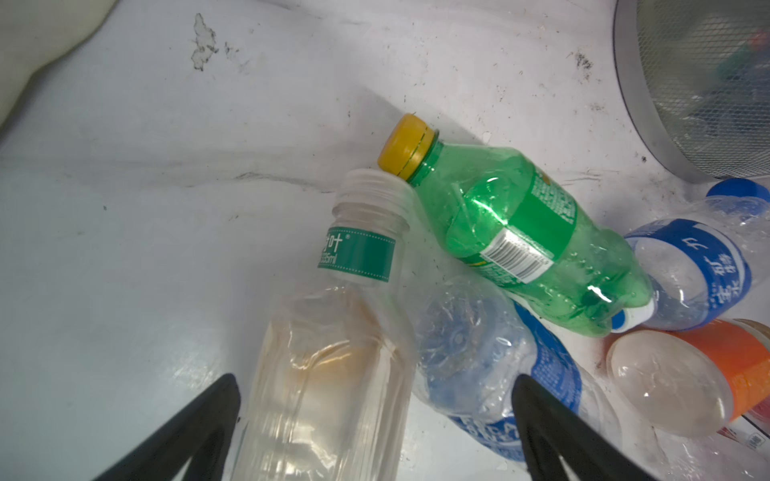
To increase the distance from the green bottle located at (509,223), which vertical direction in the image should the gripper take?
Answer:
Down
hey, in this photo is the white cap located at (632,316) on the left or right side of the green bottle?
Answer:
Right
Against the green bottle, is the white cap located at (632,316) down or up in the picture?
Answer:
Down
